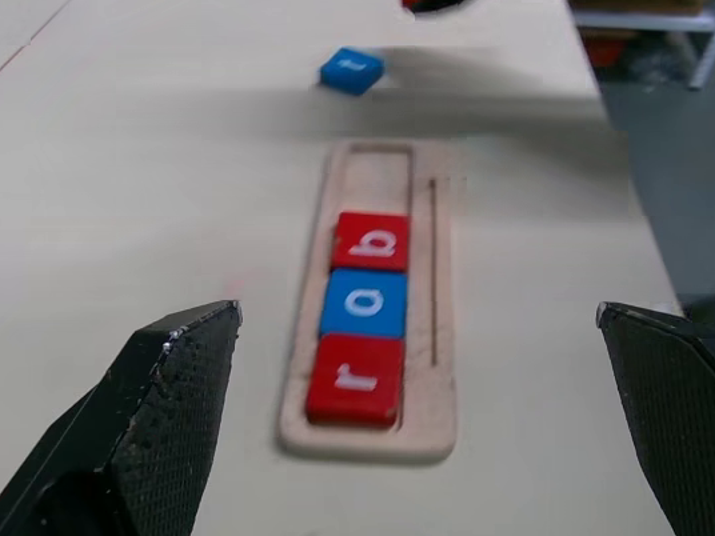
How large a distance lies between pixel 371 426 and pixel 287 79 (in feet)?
0.77

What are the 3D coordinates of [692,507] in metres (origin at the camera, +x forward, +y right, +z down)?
(0.071, 0.047, 0.034)

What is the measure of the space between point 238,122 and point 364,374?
0.596ft

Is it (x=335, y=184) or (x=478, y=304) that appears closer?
(x=478, y=304)

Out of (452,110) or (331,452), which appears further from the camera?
(452,110)

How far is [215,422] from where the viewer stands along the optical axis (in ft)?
0.29

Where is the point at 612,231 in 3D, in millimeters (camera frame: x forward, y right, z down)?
(237, 117, -17)

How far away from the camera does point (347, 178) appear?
0.855 feet

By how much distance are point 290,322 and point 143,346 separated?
0.435ft

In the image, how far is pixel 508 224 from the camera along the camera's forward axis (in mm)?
240

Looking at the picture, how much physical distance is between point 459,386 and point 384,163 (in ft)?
0.42

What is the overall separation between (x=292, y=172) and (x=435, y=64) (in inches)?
5.41

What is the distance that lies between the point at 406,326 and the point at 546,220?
9.3 cm

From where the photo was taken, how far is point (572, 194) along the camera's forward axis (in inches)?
9.99

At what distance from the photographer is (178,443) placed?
0.238 feet

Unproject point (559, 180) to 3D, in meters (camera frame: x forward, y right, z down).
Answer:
(0.261, 0.101, -0.044)

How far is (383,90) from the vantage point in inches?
12.57

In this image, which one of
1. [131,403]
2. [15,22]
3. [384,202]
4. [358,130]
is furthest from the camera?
[15,22]

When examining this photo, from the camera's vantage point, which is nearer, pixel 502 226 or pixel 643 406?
pixel 643 406

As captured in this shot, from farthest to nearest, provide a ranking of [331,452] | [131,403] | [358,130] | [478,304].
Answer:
[358,130] > [478,304] > [331,452] > [131,403]

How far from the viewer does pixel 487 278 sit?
21.9 cm

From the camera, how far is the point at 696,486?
7.0 cm

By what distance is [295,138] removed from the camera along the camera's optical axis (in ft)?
0.94
